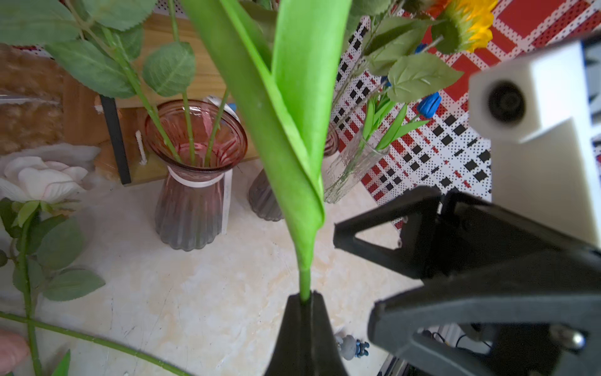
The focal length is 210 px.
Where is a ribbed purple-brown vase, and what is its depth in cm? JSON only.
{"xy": [188, 213], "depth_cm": 27.7}
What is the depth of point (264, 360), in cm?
32.4
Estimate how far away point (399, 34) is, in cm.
28.5
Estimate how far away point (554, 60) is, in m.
0.086
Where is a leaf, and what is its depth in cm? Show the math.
Position in the image: (74, 284)
Opposite edges: (64, 270), (78, 297)
Size in pixels = √((78 − 64)² + (297 − 270)²) = 30 px
Actual size ≈ 3.8 cm
Depth = focal length × actual size ÷ size in pixels = 210 × 3.8 ÷ 30 = 26.6 cm
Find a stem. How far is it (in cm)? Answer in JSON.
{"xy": [72, 333], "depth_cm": 25.3}
